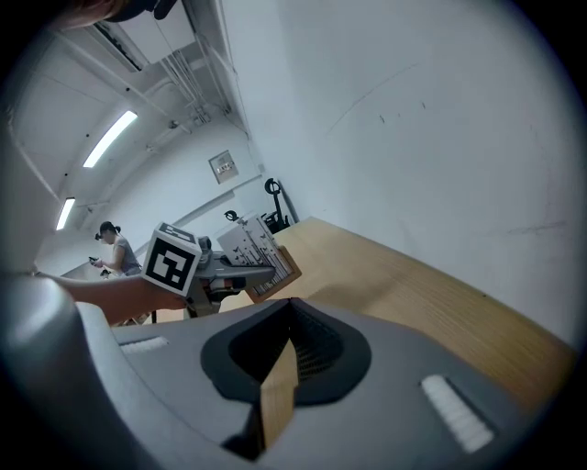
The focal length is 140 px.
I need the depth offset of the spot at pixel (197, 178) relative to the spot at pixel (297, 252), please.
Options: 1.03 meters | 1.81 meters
1.81 meters
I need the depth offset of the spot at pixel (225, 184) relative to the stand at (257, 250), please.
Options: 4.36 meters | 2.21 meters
2.21 meters
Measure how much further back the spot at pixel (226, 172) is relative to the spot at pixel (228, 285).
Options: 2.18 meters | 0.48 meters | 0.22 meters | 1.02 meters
2.18 meters
